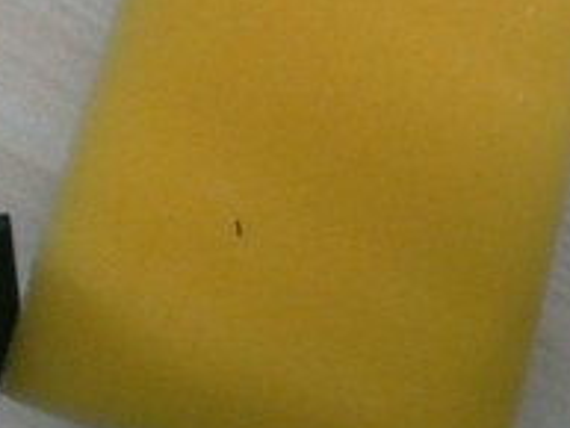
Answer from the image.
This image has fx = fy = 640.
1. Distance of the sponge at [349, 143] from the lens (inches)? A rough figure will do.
3 inches
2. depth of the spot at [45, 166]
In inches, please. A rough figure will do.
5 inches
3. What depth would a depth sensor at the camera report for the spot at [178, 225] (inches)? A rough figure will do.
3 inches
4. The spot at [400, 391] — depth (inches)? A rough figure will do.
3 inches
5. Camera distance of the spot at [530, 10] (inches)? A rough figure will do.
4 inches
